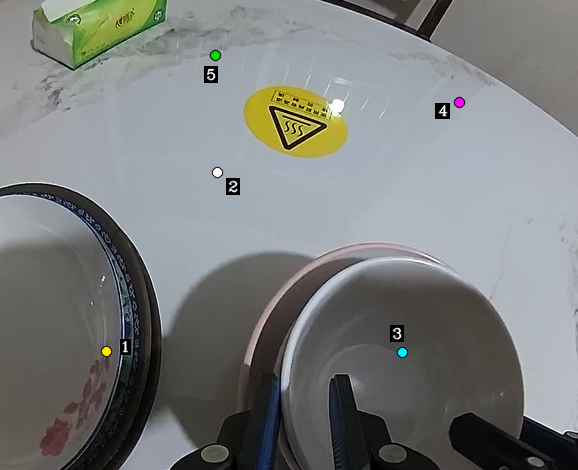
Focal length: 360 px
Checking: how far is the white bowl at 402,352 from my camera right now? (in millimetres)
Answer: Roughly 171 millimeters
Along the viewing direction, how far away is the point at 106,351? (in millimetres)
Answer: Roughly 163 millimeters
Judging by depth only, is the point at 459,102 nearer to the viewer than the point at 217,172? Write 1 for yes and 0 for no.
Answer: 0
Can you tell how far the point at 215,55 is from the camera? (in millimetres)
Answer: Roughly 347 millimeters
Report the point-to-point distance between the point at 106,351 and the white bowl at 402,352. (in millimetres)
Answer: Roughly 156 millimeters
